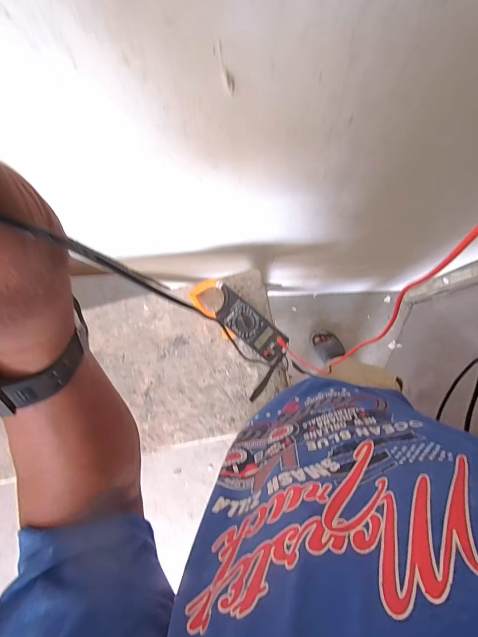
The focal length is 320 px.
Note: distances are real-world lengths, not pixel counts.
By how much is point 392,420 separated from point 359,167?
12.29 inches

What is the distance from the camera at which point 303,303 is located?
1.486 m

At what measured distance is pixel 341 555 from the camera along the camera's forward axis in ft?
0.689

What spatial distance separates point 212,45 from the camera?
239 mm

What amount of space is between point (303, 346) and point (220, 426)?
33.51 inches

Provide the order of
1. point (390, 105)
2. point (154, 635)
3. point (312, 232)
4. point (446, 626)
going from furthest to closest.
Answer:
point (312, 232) > point (390, 105) > point (154, 635) > point (446, 626)

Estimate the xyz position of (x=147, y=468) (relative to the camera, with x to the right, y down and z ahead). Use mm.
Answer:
(-427, 699, 1505)

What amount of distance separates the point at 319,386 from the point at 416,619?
1.094 feet

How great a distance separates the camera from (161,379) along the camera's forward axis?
72.2 centimetres

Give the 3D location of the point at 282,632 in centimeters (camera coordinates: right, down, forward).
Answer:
(2.4, 17.1, 17.6)

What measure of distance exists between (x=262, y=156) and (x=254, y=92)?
0.328ft

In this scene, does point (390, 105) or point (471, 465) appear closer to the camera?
point (471, 465)

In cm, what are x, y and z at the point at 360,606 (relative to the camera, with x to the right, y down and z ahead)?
(6.6, 15.6, 17.6)

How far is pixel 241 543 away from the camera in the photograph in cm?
25.2

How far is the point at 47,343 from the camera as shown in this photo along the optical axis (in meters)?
0.144

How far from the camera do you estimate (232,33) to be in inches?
9.08

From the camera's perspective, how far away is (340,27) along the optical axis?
228mm

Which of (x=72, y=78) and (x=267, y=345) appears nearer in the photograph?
(x=72, y=78)

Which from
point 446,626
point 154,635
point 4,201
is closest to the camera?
point 4,201

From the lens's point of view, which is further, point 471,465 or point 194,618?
point 471,465

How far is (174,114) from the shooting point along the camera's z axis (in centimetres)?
30.7

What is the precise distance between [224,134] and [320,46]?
123 mm

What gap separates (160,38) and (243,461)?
1.335ft
